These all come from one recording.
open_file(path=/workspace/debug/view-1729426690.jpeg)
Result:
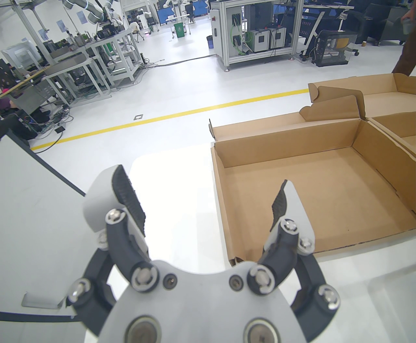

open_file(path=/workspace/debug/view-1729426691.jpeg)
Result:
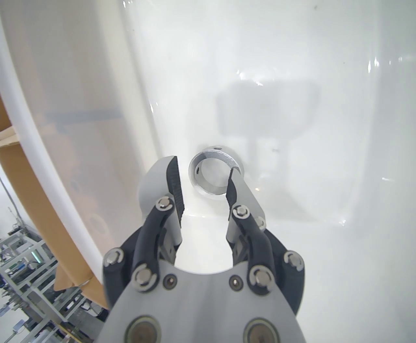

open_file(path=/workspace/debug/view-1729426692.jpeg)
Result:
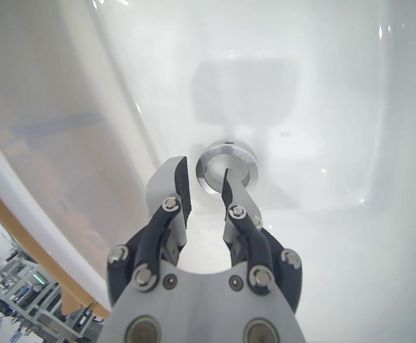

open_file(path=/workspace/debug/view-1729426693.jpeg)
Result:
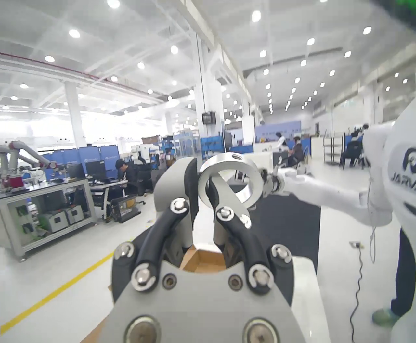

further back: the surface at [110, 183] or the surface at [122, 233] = The surface at [110, 183]
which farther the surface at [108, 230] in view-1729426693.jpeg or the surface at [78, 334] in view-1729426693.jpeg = The surface at [108, 230] in view-1729426693.jpeg
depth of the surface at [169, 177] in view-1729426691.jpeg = 0.11 m
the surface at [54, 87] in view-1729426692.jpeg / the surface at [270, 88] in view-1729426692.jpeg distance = 0.15 m
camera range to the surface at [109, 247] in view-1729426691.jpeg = 0.12 m
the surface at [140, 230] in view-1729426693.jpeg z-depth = 2.56 m
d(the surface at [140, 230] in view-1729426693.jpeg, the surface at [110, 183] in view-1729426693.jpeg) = 1.20 m
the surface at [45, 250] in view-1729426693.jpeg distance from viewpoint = 2.18 m
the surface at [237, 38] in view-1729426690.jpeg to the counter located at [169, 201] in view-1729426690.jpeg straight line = 3.10 m
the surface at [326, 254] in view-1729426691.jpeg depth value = 0.15 m
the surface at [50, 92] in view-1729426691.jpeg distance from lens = 0.11 m
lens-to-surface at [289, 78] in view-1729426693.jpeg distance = 6.28 m
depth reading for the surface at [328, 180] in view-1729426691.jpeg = 0.12 m
